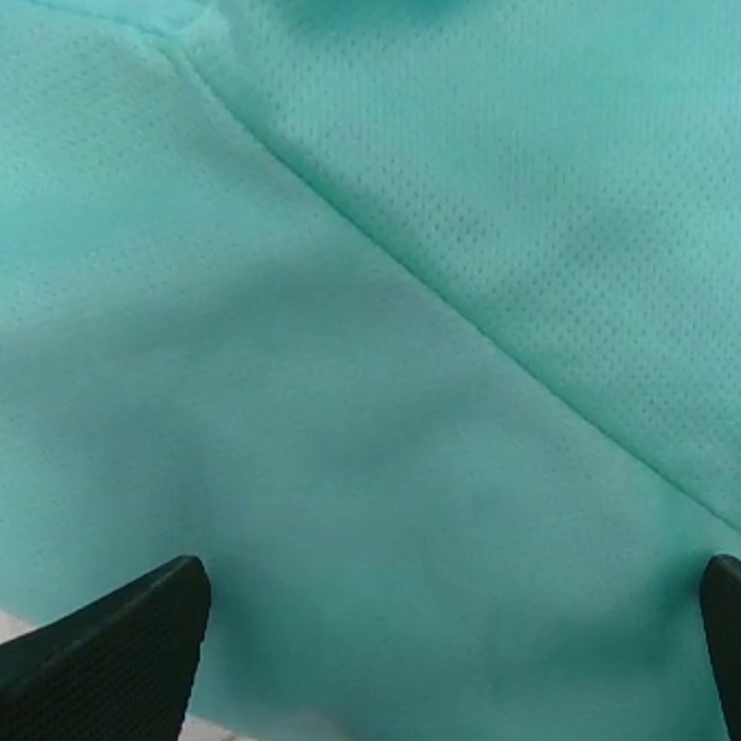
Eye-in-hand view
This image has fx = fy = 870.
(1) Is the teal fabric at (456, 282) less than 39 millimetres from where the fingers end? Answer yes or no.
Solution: no
